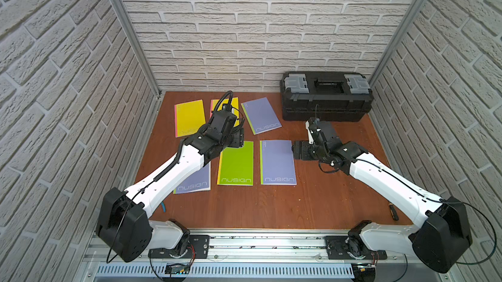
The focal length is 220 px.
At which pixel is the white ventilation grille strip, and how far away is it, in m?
(250, 271), 0.718 m
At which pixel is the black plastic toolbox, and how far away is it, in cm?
(337, 96), 98.1 cm
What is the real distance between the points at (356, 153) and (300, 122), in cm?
54.4
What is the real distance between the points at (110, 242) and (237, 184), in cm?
51.9
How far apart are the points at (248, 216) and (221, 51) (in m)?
0.753
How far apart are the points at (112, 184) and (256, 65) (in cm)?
83.8
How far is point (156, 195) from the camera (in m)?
0.443
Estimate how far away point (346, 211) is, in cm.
83.9
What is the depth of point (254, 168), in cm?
93.9
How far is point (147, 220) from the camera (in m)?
0.419
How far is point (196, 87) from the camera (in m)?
1.249
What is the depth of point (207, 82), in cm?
121.9
